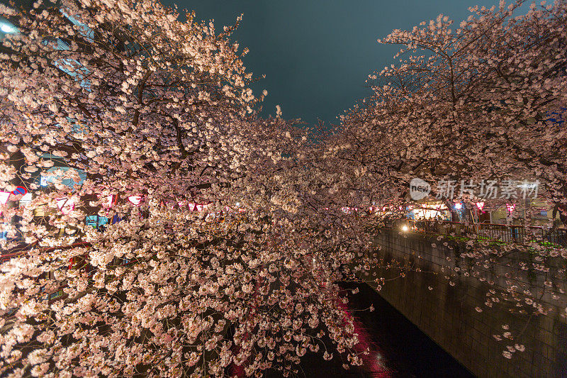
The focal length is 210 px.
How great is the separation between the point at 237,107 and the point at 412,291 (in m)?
17.8

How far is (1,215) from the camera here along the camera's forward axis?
17.1 feet

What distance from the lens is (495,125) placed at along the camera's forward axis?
1042cm

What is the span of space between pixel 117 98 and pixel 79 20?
3033 mm

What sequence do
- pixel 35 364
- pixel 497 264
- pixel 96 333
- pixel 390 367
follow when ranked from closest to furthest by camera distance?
pixel 35 364
pixel 96 333
pixel 497 264
pixel 390 367

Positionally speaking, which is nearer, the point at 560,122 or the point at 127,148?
the point at 127,148

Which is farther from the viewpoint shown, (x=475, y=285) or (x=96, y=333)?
(x=475, y=285)

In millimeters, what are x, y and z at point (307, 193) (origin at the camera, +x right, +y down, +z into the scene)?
(1128, 229, 9789)

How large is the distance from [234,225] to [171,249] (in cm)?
231

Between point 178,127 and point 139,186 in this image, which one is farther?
point 178,127

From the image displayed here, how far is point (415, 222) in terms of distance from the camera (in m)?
15.4

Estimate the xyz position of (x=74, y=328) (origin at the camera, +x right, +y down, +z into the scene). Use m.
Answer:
(-4.92, 3.28, 4.98)

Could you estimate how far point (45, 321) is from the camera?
17.1 feet

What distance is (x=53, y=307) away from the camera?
4.79 metres

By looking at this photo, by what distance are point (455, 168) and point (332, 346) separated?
13.1m

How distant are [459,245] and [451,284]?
1.97 m

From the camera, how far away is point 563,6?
8.85 meters

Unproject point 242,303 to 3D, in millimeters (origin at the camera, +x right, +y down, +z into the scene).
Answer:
(-1394, 3837, 7133)

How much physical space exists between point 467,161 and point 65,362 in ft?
54.5

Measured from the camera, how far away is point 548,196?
8.55 meters

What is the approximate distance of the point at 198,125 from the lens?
12.4 m

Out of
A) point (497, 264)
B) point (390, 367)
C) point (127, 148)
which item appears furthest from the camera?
point (390, 367)

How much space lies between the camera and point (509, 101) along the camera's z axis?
9.66m
